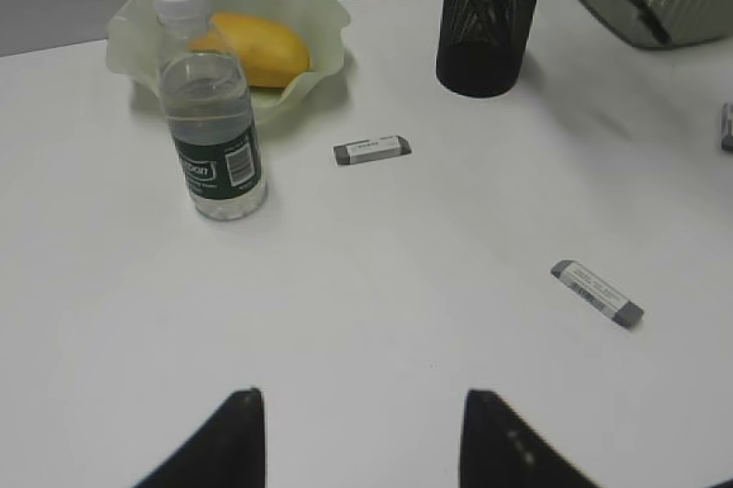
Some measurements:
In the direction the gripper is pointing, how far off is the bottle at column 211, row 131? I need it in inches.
approximately 12.7 in
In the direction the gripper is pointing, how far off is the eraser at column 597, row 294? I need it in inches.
approximately 11.5 in
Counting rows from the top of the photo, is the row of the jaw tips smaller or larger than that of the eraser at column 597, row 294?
larger
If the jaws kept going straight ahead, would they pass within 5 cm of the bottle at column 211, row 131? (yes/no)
no
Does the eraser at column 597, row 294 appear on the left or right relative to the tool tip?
right
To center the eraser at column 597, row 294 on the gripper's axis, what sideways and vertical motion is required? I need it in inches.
6.5 in to the right and 3.7 in down
